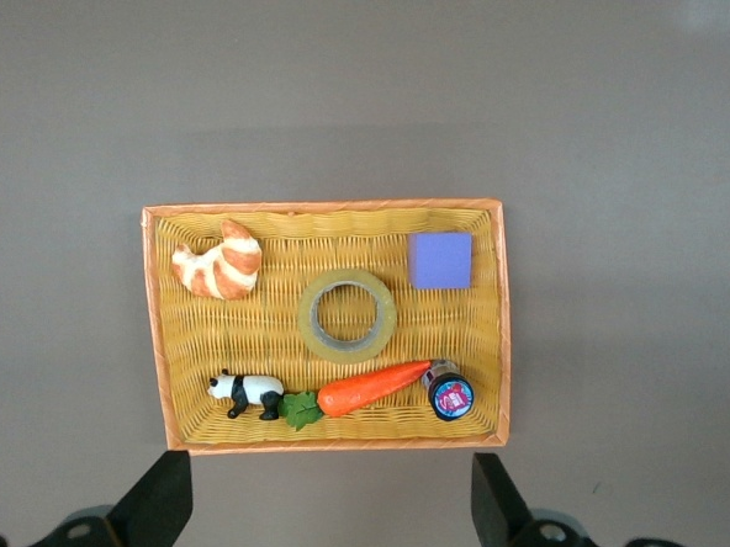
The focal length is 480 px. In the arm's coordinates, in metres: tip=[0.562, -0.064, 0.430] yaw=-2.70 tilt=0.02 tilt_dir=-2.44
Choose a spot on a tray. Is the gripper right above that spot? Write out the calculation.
Tray: at (273, 339)
Going straight down, the gripper lands at: (346, 322)
Offset right in the picture ≈ -0.092 m
Offset up in the picture ≈ -0.019 m
Picture right, in the arm's axes = (cos(yaw), sin(yaw)) = (cos(-2.70), sin(-2.70)) = (-0.904, -0.427)
Picture up, in the arm's axes = (-sin(yaw), cos(yaw)) = (0.427, -0.904)
Move = offset right × picture right + offset up × picture up = -0.092 × (-0.904, -0.427) + (-0.019) × (0.427, -0.904) = (0.075, 0.056) m
Goal = tip + move = (0.562, -0.064) + (0.075, 0.056) = (0.637, -0.008) m
Distance to move = √(0.075² + 0.056²) = 0.094 m
Lined up (within 0.02 m)? 0.094 ≥ 0.02, so no
